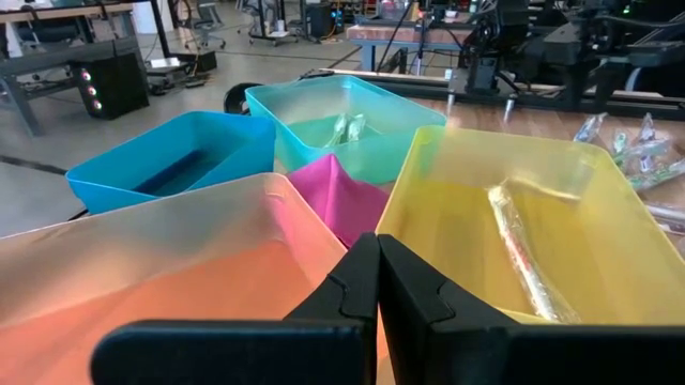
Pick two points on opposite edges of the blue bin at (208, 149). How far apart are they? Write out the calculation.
True size ≈ 22.7 cm
Edge pixels: (68, 181), (274, 131)
Size in pixels = √((274 − 68)² + (181 − 131)²) = 212 px
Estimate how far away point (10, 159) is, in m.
2.292
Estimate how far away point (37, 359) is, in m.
0.248
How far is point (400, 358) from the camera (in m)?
0.077
